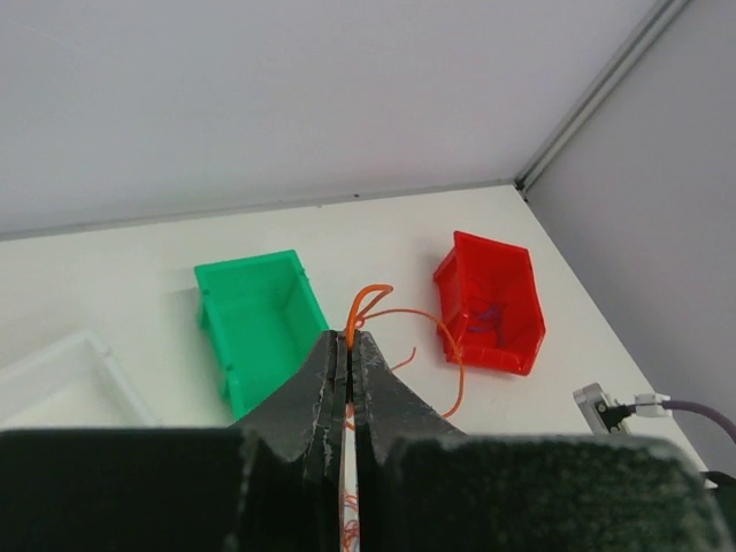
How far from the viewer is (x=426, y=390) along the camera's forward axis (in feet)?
2.103

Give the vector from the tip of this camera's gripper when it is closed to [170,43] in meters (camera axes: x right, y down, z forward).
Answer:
(-0.187, -0.250, 0.340)

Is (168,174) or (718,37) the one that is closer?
(168,174)

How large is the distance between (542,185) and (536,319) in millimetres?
392

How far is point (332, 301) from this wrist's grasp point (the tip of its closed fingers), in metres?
0.522

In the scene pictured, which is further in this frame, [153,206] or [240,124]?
[153,206]

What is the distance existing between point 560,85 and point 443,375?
499mm

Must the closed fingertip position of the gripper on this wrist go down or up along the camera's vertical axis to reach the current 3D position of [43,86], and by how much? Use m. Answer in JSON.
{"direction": "up", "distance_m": 0.203}

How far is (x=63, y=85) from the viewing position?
0.476 metres

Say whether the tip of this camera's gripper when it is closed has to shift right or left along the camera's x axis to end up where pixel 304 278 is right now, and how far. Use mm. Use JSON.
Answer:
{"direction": "left", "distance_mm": 69}

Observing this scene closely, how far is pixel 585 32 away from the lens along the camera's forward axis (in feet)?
2.385

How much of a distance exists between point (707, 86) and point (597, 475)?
85.4 centimetres

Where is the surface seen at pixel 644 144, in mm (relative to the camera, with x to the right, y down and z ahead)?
(426, -204, 793)

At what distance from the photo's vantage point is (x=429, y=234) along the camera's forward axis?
0.809 m

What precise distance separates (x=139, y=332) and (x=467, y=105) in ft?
1.794

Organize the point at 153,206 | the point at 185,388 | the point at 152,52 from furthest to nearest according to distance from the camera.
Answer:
the point at 153,206 > the point at 185,388 > the point at 152,52

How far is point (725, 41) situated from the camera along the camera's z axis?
2.228ft

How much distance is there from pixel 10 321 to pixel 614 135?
88.8cm

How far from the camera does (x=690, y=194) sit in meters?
0.742

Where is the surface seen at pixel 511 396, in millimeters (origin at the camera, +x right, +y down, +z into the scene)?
(187, 161, 675)

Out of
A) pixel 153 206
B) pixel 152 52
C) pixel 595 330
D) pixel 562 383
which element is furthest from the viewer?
pixel 595 330

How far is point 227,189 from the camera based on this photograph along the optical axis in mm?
685

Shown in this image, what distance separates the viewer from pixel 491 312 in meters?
0.742

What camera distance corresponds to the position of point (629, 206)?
0.826 meters

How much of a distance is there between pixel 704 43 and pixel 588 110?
187 millimetres

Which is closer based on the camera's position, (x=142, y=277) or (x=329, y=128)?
(x=142, y=277)

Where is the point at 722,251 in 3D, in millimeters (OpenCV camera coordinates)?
(495, -34, 714)
